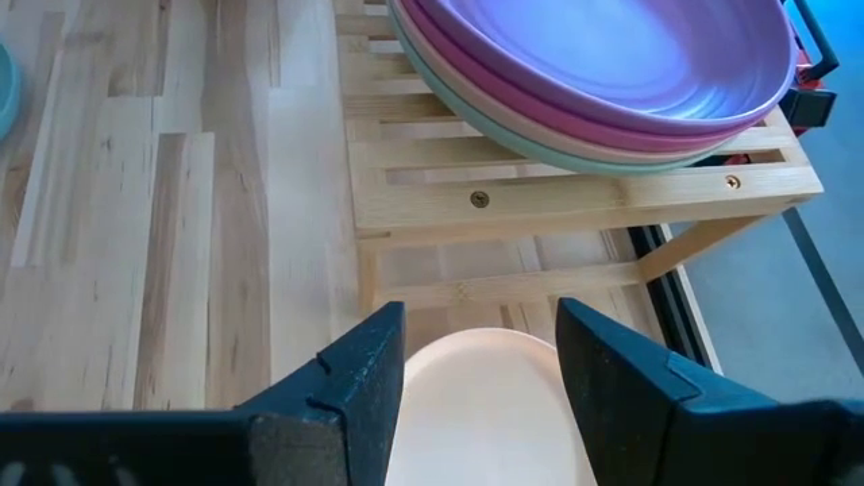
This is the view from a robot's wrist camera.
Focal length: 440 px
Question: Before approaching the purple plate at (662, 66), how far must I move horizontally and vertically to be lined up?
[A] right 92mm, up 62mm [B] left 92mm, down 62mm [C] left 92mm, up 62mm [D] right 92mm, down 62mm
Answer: A

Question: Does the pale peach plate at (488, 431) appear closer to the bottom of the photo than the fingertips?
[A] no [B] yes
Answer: B

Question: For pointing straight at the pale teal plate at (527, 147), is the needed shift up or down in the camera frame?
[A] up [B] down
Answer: A

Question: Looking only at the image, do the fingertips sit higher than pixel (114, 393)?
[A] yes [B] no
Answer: A

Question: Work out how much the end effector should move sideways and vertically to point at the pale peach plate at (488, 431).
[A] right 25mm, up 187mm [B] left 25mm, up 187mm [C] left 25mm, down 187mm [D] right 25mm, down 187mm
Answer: D

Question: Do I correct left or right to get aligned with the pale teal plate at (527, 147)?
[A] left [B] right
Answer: B

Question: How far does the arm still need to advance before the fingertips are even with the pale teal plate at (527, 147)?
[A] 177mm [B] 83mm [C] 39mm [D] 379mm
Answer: B

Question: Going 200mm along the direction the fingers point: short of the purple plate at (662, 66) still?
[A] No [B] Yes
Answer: A

